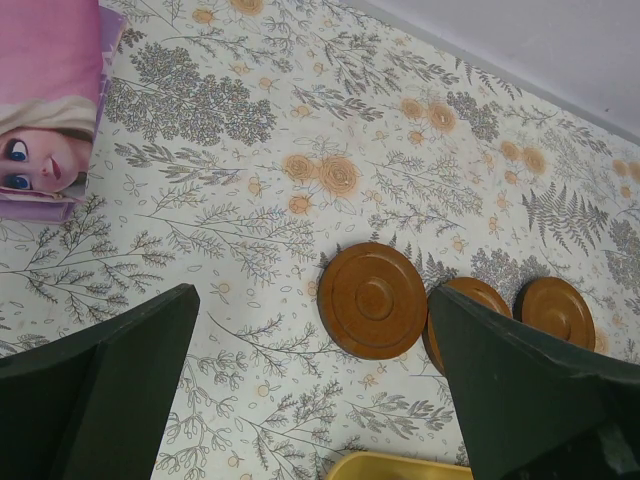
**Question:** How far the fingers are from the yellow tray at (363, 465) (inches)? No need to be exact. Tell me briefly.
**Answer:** Distance from the fingertips to the yellow tray: 9 inches.

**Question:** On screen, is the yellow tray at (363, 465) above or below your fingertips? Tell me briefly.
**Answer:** In the picture, the yellow tray at (363, 465) is below the fingertips.

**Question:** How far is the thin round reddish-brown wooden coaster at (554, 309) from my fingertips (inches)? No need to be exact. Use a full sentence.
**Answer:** The thin round reddish-brown wooden coaster at (554, 309) is located 16 inches from the end effector's fingertips.

